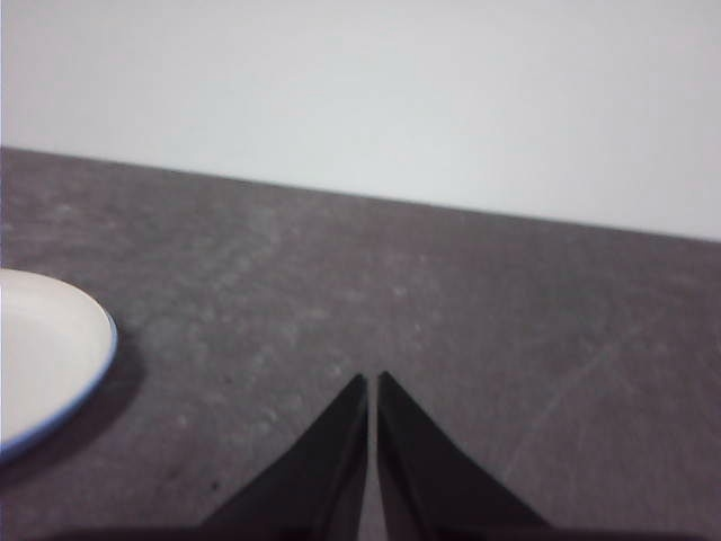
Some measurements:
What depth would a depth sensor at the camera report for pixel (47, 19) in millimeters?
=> 705 millimeters
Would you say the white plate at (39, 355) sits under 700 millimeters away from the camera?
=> Yes
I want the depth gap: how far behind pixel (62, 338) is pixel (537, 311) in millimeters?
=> 122 millimeters
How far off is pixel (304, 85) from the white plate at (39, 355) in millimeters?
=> 484 millimeters
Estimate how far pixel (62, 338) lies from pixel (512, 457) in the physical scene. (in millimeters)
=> 306 millimeters
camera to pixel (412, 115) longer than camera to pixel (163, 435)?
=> Yes
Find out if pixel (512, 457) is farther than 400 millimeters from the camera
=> No
